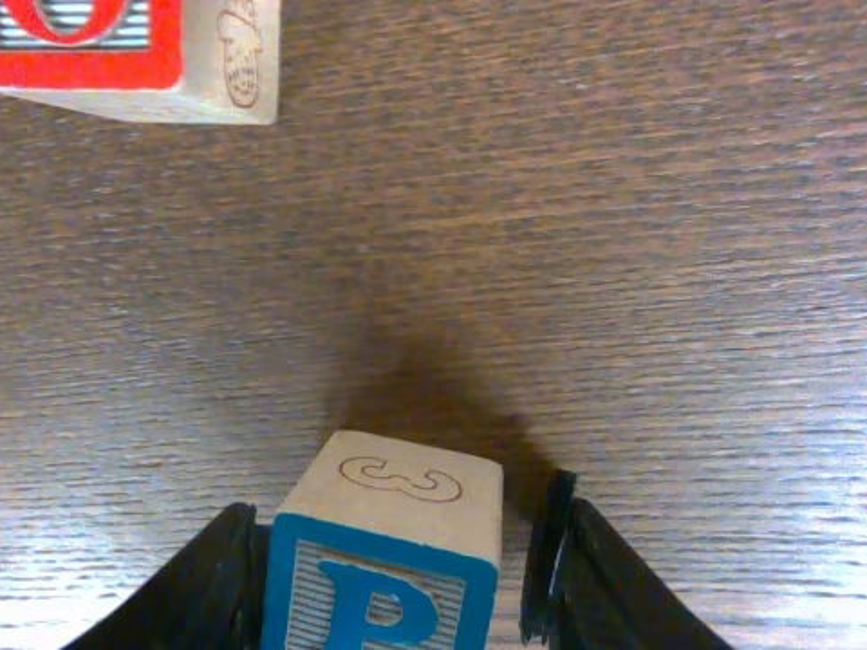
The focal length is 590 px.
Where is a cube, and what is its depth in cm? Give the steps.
Position in the image: (387, 522)
Opposite edges: (271, 537), (500, 554)
Apparent size = √((500 - 271)² + (554 - 537)²) = 230 px
Real size ≈ 2.8 cm
Distance = focal length × real size / apparent size = 590 × 2.8 / 230 = 7.2 cm
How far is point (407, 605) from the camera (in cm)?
7.0
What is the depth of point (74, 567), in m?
0.127
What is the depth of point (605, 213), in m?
0.090
